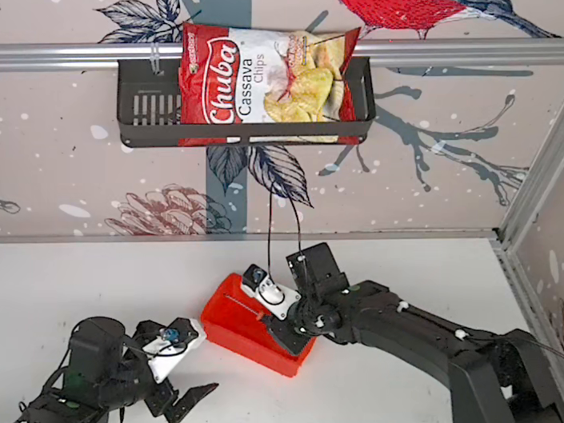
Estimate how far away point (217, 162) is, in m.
1.151
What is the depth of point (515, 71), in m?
0.989
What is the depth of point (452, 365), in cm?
56.0
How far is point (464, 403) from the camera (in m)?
0.551
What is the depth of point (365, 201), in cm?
121.1
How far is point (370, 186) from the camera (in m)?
1.186
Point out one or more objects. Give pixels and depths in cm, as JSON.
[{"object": "red cassava chips bag", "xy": [230, 73], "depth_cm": 89.1}]
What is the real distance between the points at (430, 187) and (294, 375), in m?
0.510
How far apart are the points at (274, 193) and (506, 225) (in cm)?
50.7
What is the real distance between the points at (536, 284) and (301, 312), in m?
0.628
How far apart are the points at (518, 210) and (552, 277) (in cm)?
16.0
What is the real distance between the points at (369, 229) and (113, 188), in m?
0.564
